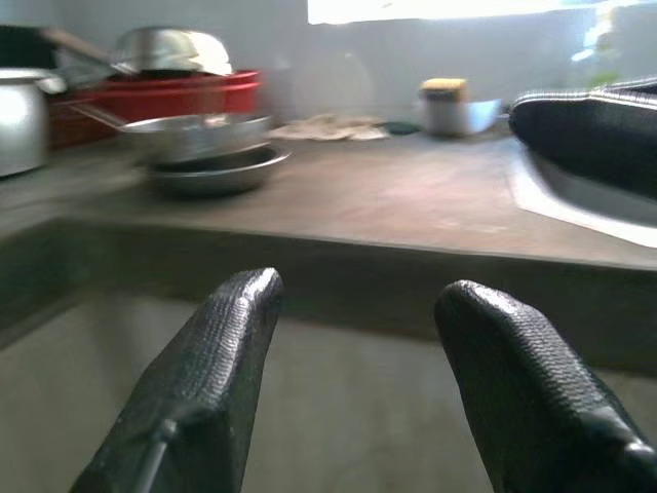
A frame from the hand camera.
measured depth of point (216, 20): 0.844 m
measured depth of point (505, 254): 0.279 m
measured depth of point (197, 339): 0.067 m
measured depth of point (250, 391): 0.072 m
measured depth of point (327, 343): 0.373 m
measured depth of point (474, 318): 0.085 m
